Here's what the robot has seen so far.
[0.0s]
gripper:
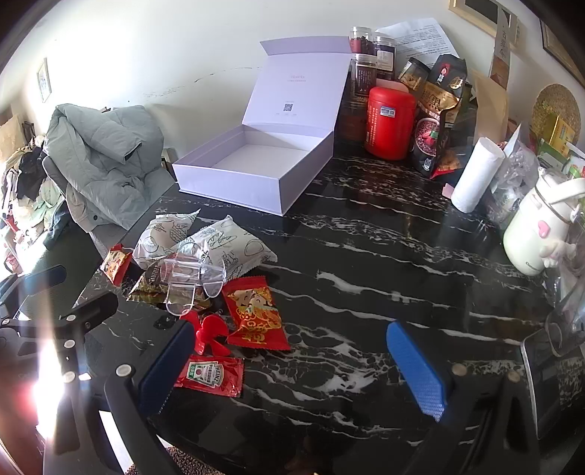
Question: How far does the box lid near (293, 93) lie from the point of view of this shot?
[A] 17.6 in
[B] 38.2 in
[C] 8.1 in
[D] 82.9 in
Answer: A

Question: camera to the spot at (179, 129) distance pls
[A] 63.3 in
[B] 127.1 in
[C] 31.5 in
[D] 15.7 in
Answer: C

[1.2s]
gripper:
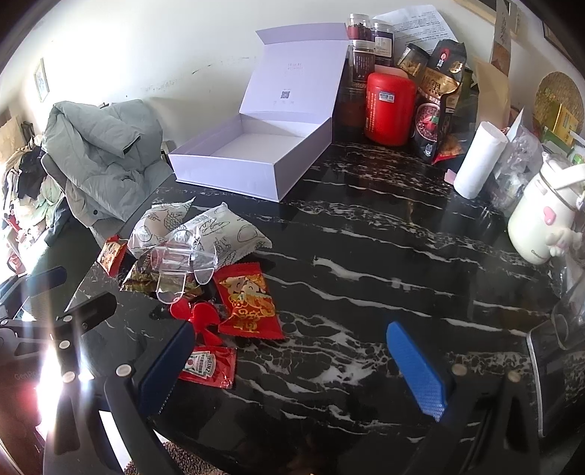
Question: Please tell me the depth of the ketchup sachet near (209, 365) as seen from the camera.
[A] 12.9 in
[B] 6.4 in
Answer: B

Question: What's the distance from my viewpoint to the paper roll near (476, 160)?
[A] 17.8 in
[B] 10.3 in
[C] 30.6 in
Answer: B

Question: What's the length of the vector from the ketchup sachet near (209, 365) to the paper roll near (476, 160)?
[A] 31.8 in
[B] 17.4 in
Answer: B

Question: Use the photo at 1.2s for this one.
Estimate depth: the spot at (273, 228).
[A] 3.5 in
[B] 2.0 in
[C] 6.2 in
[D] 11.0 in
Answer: D

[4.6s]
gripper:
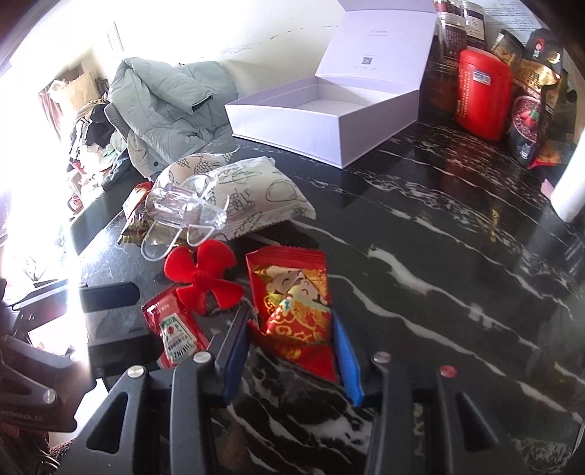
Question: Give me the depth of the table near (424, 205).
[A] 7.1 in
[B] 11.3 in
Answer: A

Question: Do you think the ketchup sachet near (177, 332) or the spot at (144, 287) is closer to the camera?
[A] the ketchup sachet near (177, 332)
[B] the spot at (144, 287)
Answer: A

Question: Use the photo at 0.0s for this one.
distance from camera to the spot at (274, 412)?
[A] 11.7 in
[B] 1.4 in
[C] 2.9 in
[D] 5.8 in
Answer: D

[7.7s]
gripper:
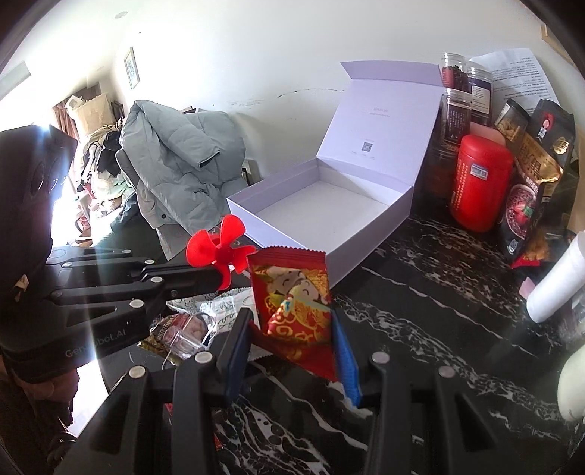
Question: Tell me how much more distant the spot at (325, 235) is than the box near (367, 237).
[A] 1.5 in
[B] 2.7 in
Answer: B

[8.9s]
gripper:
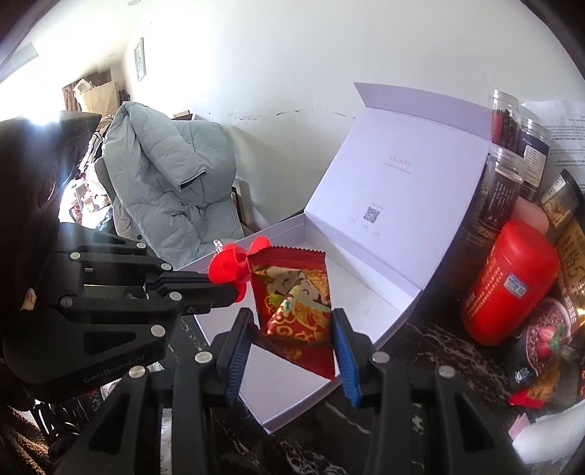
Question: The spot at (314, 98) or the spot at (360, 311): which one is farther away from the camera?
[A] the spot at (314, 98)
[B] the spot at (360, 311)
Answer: A

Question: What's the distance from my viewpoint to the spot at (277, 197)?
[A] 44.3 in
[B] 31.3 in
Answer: B

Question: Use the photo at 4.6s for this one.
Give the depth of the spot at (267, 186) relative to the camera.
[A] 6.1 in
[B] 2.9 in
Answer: A

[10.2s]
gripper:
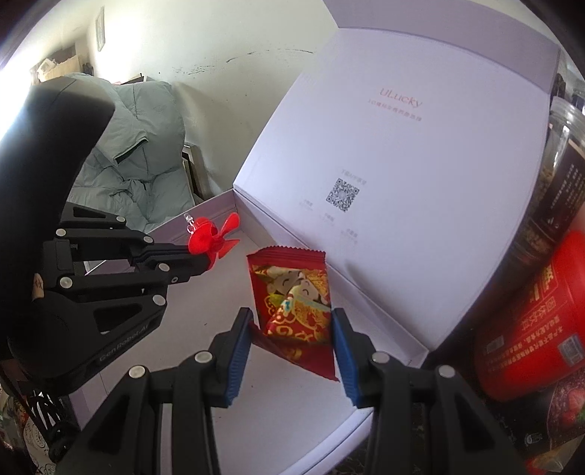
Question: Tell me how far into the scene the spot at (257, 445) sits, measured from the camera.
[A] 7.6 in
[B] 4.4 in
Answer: B

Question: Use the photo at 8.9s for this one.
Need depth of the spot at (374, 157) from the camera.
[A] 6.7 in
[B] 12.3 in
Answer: B

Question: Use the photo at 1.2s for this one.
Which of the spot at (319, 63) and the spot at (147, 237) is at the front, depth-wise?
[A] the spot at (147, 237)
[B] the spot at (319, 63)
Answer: A

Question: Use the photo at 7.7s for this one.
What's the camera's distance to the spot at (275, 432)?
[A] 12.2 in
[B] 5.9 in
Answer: B

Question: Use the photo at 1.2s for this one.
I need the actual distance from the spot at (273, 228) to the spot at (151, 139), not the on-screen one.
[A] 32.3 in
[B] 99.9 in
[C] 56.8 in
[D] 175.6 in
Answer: A

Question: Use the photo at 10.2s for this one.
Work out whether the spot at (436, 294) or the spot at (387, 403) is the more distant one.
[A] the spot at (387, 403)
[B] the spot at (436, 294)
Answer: B

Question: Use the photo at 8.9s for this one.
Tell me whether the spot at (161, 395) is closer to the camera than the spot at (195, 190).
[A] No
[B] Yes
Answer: B

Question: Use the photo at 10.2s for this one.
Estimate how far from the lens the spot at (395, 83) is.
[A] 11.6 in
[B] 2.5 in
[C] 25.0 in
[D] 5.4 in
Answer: D

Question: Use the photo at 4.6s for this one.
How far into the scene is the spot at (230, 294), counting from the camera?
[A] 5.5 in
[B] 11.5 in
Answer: A

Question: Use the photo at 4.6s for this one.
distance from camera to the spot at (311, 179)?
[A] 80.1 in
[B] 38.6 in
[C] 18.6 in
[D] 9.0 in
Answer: D

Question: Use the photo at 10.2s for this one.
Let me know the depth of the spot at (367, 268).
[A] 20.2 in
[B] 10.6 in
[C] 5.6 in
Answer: C

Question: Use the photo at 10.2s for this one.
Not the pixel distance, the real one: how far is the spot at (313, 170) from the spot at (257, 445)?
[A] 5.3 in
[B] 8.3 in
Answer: B

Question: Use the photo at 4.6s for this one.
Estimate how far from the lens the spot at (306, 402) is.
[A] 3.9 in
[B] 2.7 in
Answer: A

